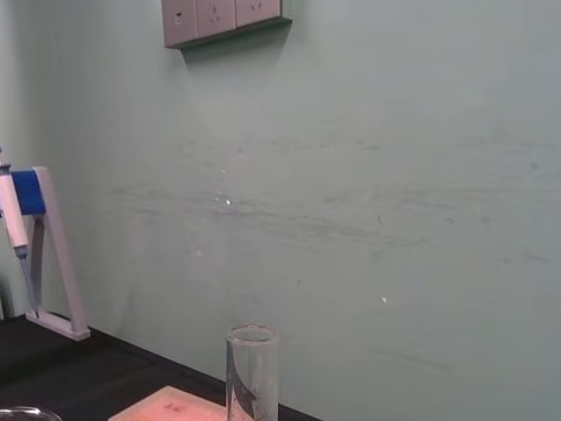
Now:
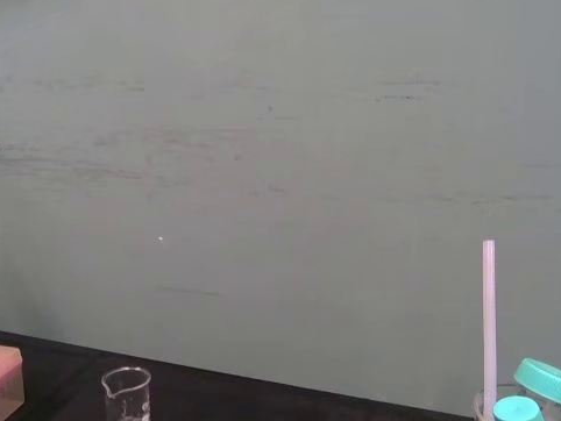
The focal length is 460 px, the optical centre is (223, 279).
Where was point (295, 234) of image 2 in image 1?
[557, 311]
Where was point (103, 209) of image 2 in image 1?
[325, 265]
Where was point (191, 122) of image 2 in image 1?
[432, 181]
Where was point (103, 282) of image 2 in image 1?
[318, 336]
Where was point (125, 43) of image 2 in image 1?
[364, 103]
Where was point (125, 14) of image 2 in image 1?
[367, 75]
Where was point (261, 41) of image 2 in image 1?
[529, 91]
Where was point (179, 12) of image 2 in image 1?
[428, 68]
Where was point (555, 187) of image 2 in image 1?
out of view
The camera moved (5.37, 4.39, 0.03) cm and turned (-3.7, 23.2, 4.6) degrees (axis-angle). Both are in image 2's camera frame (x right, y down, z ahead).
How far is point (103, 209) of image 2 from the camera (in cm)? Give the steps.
In image 1: (325, 265)
Lens distortion: small
With the camera's turn undone = (325, 265) rotated by (3.7, -23.2, -4.6) degrees = (134, 234)
Parallax in x = 134 - 103 = 31 px
Pixels from centre = 134 - 223 = -89 px
Depth = (focal length × move right - pixels from centre × move ahead) / parallax = (460 × 5.37 - (-89) × 0.03) / 31 = (2470.2 - (-2.67)) / 31 = 2472.87 / 31 = 79.8 cm
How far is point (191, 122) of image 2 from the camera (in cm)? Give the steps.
In image 1: (432, 181)
Lens distortion: small
With the camera's turn undone = (432, 181) rotated by (3.7, -23.2, -4.6) degrees = (226, 151)
Parallax in x = 226 - 191 = 35 px
Pixels from centre = 226 - 223 = 3 px
Depth = (focal length × move right - pixels from centre × move ahead) / parallax = (460 × 5.37 - 3 × 0.03) / 35 = (2470.2 - 0.09) / 35 = 2470.11 / 35 = 70.6 cm
